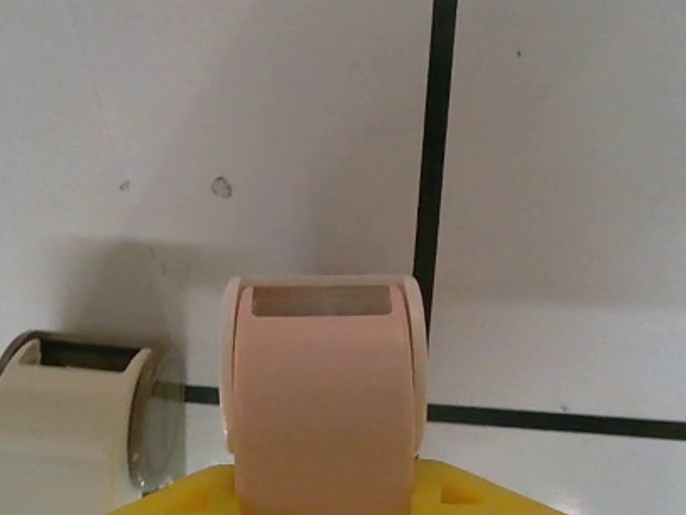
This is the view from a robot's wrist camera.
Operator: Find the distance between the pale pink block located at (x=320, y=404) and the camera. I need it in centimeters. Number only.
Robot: 8.0
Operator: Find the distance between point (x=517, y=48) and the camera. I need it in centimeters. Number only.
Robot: 11.2
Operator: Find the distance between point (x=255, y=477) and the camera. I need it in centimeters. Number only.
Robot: 8.0
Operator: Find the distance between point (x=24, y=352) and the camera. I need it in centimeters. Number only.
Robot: 11.0
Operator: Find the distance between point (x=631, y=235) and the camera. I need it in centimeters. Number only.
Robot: 11.9
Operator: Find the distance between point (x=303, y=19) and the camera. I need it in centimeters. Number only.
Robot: 11.3
